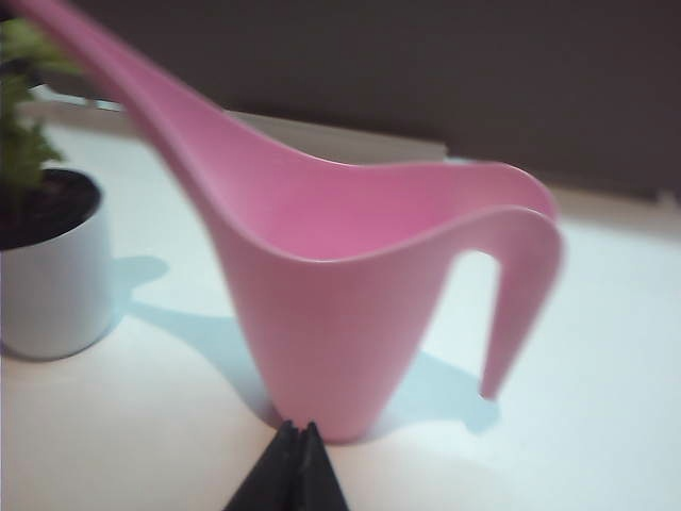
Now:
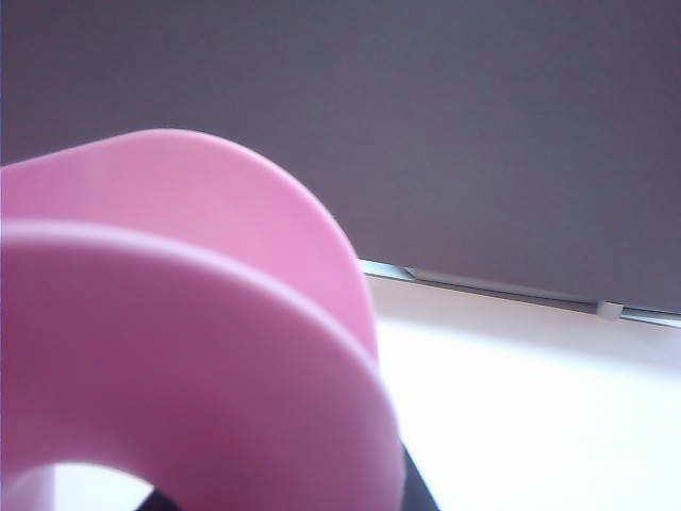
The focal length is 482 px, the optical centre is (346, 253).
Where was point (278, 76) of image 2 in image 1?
[422, 25]
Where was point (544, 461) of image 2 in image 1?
[598, 289]
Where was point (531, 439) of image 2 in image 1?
[592, 278]
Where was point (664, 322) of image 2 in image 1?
out of view
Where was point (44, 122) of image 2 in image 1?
[243, 63]
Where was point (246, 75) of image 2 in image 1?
[397, 25]
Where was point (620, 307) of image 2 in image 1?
[673, 197]
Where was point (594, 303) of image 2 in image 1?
[653, 195]
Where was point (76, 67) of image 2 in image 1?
[270, 21]
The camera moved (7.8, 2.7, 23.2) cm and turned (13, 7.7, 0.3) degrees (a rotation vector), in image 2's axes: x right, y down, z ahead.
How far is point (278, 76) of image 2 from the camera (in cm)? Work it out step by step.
Match in image 1: (422, 25)
Lens distortion: small
Without the rotation = (422, 25) rotated by (-13, -7.7, -0.3) degrees = (352, 149)
Parallax in x = 352 − 278 = 74 px
Pixels from centre = 352 − 346 = 6 px
Depth = (focal length × move right − pixels from centre × move ahead) ÷ parallax = (482 × 7.8 − 6 × 23.2) ÷ 74 = (3759.6 − 139.2) ÷ 74 = 3620.4 ÷ 74 = 48.9 cm
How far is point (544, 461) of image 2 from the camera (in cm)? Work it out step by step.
Match in image 1: (598, 289)
Lens distortion: small
Without the rotation = (598, 289) rotated by (-13, -7.7, -0.3) degrees = (529, 396)
Parallax in y = 396 − 461 = -65 px
Pixels from centre = 396 − 253 = 143 px
Depth = (focal length × move down − pixels from centre × move ahead) ÷ parallax = (482 × 2.7 − 143 × 23.2) ÷ (-65) = (1301.4 − 3317.6) ÷ (-65) = -2016.2 ÷ (-65) = 31.0 cm
